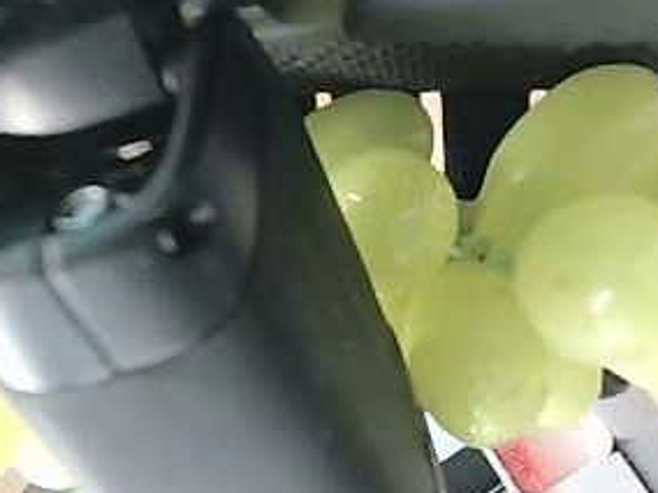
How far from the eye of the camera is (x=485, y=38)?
0.256 ft

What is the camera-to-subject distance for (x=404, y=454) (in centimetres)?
8.1

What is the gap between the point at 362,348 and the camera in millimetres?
76

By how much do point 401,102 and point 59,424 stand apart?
6.7 centimetres

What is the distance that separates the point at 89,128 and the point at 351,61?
0.131 feet

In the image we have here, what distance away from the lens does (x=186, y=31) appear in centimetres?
6.3

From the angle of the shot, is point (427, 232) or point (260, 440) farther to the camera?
point (427, 232)

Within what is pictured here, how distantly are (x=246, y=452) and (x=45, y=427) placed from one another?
0.018 metres

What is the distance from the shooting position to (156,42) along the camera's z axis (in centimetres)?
6.1

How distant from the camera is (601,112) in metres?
0.096

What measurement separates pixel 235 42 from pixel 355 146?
43mm

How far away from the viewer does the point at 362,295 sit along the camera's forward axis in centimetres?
7.7

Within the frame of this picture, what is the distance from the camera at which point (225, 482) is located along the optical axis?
6.9 centimetres

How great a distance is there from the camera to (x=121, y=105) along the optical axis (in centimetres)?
6.1

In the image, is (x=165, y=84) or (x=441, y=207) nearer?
(x=165, y=84)

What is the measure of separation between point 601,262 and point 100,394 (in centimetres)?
6.3

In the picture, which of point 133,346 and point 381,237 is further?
point 381,237

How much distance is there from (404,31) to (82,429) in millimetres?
50

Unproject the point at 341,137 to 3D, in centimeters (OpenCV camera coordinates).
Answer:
(0.2, -1.6, 10.5)

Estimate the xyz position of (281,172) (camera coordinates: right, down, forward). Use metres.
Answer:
(-0.004, -0.007, 0.066)

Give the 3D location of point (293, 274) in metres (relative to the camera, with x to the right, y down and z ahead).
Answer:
(-0.003, 0.003, 0.066)
